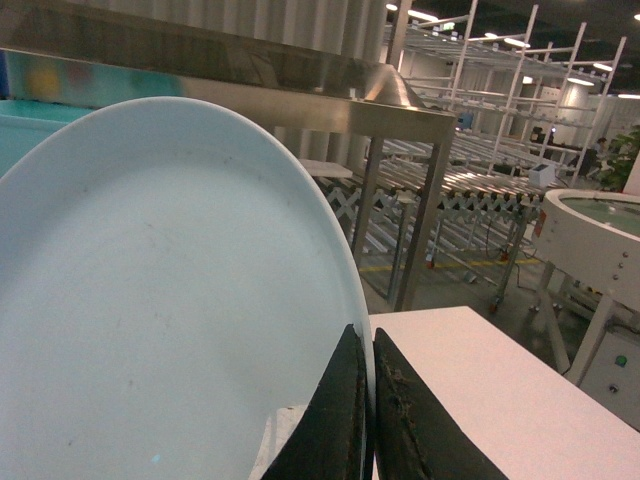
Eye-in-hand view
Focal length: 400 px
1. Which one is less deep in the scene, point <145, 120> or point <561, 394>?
point <145, 120>
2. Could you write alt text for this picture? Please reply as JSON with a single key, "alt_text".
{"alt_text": "A large pale rounded object beside dark gripper fingers above a white surface, with metal frames and conveyor rollers in an industrial space behind."}
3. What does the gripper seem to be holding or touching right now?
It seems to be holding or touching a large, smooth, pale bluish-white object with a rounded edge.
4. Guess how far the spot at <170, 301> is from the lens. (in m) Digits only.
0.138
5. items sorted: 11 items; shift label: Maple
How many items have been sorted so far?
11 items
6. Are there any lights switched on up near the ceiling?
Yes, several are lit.
